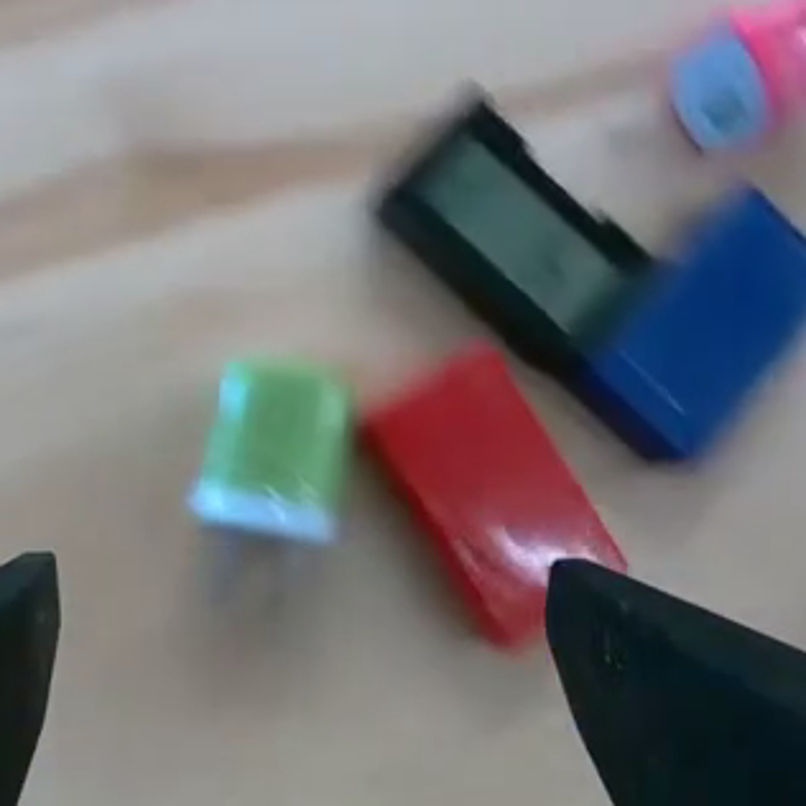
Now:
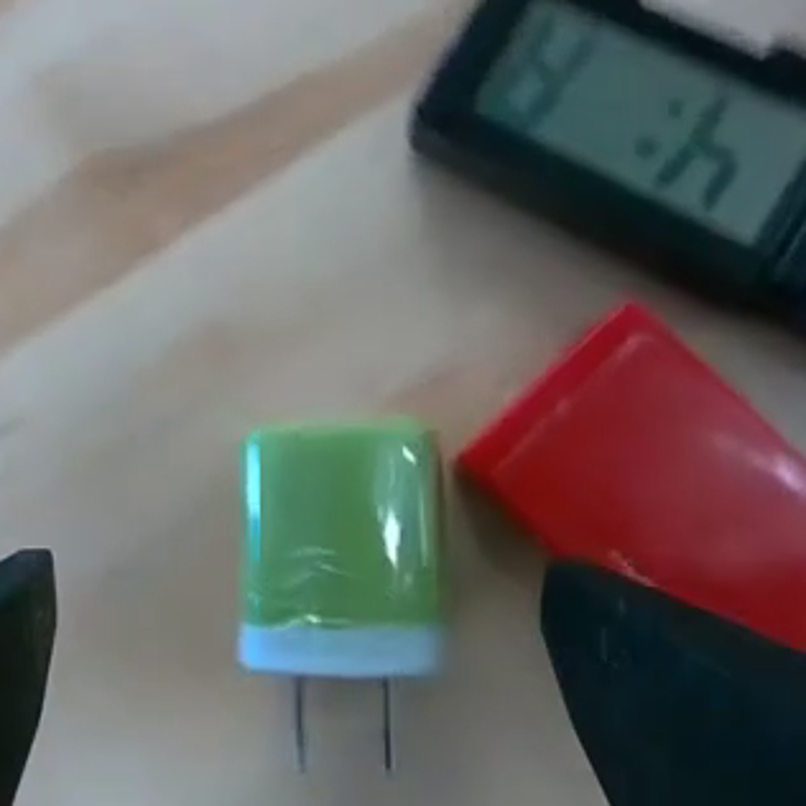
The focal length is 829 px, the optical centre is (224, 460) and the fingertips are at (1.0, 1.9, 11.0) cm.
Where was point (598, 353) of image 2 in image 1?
[463, 374]
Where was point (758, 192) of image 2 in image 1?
[570, 301]
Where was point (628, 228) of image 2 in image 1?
[497, 302]
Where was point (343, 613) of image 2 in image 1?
[284, 494]
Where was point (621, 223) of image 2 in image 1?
[494, 298]
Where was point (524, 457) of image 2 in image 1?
[405, 429]
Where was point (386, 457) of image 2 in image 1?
[326, 400]
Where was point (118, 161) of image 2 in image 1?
[158, 152]
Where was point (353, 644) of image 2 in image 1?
[287, 515]
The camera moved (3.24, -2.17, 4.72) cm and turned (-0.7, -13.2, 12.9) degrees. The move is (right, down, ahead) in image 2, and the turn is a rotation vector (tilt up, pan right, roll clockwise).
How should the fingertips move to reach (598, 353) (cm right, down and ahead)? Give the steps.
Match in image 1: (463, 374)
Lens distortion: small
With the camera's turn undone = (463, 374) rotated by (0.7, 13.2, -12.9) degrees = (657, 276)
Disparity in y = 276 - 353 = -77 px
Pixels from centre = 276 - 460 = -184 px
Depth = (focal length · move down - pixels from centre · move ahead) / disparity = (829 · (-2.17) - (-184) · 4.72) / (-77) = (-1798.93 - (-868.48)) / (-77) = -930.45 / (-77) = 12.1 cm
Right of the camera = (x - centre x) · depth / focal length = (598 - 224) · 12.1 / 829 = 5.5 cm
Down from the camera = (y - centre y) · depth / focal length = (353 - 460) · 12.1 / 829 = -1.6 cm
From the fingertips = (right, down, depth) - fingertips = (5.5, -1.6, 12.1) - (1.0, 1.9, 11.0) = (4.5, -3.5, 1.1) cm
Between the fingers? no
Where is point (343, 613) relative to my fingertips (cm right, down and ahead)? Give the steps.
Match in image 1: (284, 494)
Lens distortion: small
With the camera's turn undone = (284, 494) rotated by (0.7, 13.2, -12.9) degrees = (486, 448)
Disparity in y = 448 - 613 = -165 px
Pixels from centre = 448 - 460 = -12 px
Depth = (focal length · move down - pixels from centre · move ahead) / disparity = (829 · (-2.17) - (-12) · 4.72) / (-165) = (-1798.93 - (-56.64)) / (-165) = -1742.29 / (-165) = 10.6 cm
Right of the camera = (x - centre x) · depth / focal length = (343 - 224) · 10.6 / 829 = 1.5 cm
Down from the camera = (y - centre y) · depth / focal length = (613 - 460) · 10.6 / 829 = 2.0 cm
From the fingertips = (right, down, depth) - fingertips = (1.5, 2.0, 10.6) - (1.0, 1.9, 11.0) = (0.5, 0.1, -0.4) cm
Between the fingers? yes
